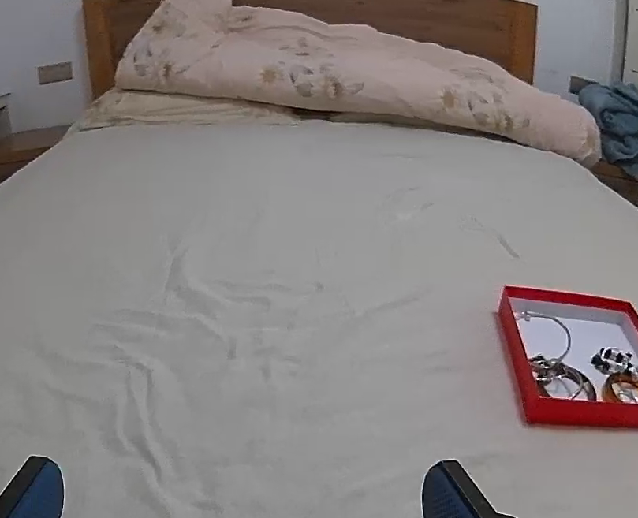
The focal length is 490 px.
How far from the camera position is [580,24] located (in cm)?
175.1

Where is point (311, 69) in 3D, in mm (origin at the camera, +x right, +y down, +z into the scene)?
(-8, -595, 1448)

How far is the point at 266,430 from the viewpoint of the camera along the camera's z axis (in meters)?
0.415

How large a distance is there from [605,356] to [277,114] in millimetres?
1229

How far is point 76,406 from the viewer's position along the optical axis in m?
0.418

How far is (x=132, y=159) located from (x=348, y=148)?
54.8cm

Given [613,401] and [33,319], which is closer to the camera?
[613,401]

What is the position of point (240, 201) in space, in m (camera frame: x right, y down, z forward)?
(-0.142, -0.108, 0.889)

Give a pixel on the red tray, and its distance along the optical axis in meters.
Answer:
(601,411), 0.421 meters

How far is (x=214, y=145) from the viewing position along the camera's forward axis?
1.232 meters

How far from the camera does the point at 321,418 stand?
17.07 inches

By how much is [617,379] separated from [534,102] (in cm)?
122.3

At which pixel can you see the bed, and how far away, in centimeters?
(233, 345), 52.0 centimeters

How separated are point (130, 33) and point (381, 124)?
106.4 centimetres

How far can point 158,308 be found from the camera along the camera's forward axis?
57.4 centimetres

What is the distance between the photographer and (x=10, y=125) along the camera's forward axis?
1881 millimetres

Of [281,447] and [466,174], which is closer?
[281,447]

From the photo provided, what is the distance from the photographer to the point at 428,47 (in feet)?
5.467

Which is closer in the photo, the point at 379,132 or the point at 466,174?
the point at 466,174
